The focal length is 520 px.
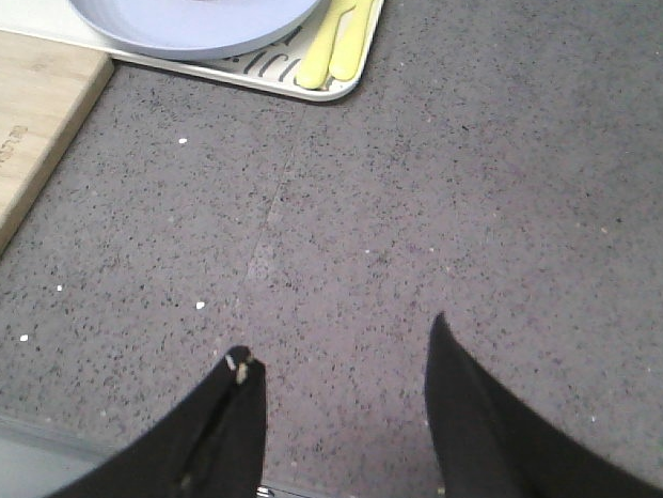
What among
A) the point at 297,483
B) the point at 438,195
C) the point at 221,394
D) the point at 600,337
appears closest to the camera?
the point at 221,394

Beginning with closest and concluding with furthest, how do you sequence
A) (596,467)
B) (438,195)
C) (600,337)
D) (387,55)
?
1. (596,467)
2. (600,337)
3. (438,195)
4. (387,55)

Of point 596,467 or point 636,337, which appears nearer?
point 596,467

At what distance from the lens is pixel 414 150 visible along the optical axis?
389 mm

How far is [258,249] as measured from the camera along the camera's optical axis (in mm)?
347

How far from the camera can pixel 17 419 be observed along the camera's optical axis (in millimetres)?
299

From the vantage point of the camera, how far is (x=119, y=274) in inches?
13.34

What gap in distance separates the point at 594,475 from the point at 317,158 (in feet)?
1.094

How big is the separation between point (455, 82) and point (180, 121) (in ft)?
0.718

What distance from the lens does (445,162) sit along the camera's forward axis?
1.262ft

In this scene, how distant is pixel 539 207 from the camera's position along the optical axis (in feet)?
1.208

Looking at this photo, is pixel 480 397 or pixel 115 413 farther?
pixel 115 413

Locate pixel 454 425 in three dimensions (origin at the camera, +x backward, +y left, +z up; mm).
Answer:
(-93, -21, -31)

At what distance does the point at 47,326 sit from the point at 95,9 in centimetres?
28.4

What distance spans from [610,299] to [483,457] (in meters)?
0.301

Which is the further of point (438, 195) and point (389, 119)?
point (389, 119)

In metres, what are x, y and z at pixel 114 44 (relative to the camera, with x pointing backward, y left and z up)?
(-0.428, 0.177, 0.167)

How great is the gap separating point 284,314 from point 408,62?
9.49 inches

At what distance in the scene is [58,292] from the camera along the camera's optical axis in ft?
1.092

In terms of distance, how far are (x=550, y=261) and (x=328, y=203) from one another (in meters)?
0.153

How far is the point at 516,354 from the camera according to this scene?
318 mm

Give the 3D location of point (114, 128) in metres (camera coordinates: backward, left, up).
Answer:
(-0.394, 0.162, 0.090)

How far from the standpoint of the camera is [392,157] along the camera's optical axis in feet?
1.265
